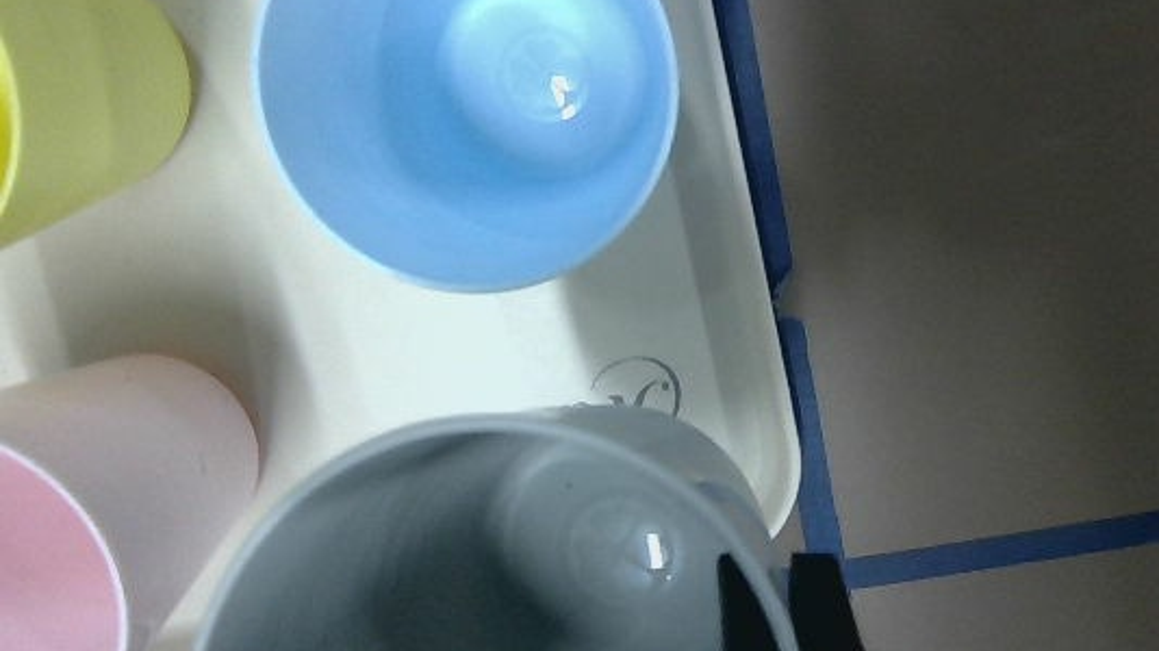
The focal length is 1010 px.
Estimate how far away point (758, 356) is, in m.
0.25
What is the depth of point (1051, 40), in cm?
23.9
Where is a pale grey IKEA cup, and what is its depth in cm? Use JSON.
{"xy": [474, 567], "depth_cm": 19.7}
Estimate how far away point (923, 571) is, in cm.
26.6
